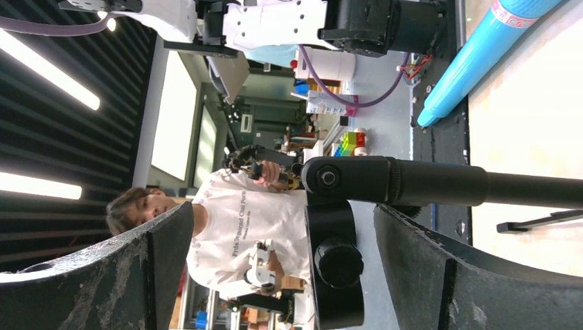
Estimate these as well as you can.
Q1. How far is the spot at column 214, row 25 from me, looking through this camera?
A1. Approximately 494 millimeters.

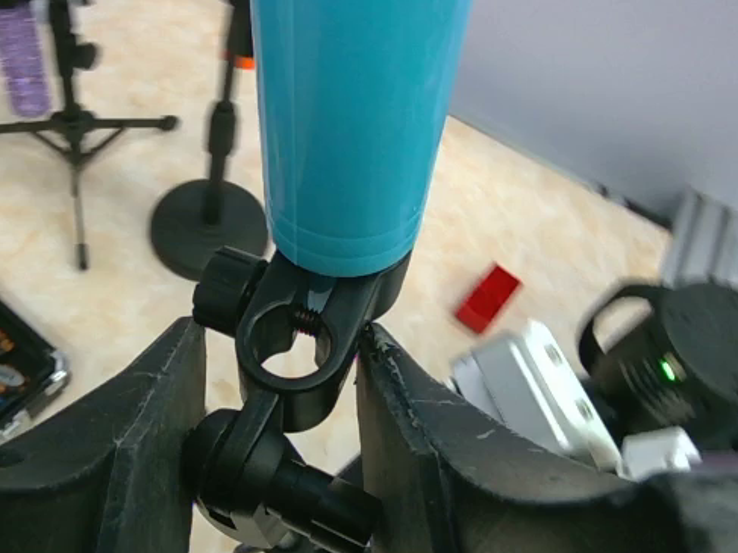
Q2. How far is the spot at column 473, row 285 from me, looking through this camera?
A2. Approximately 632 millimeters.

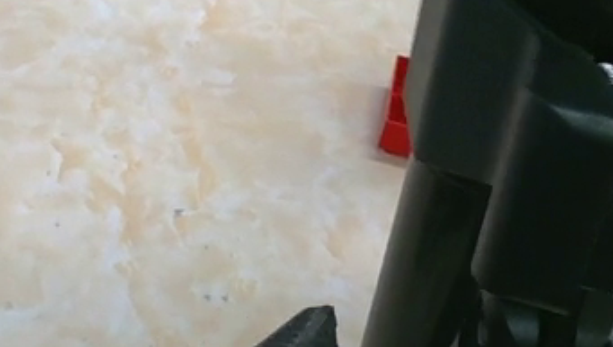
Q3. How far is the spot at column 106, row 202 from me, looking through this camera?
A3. Approximately 371 millimeters.

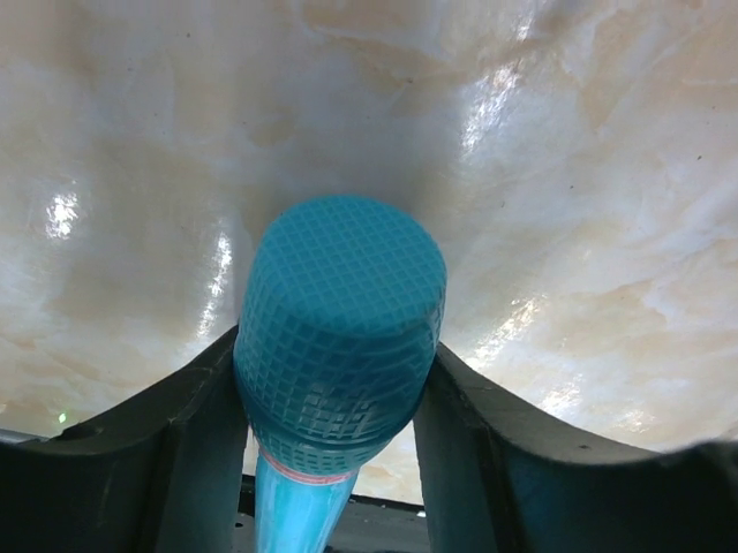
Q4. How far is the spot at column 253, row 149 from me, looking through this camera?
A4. Approximately 103 millimeters.

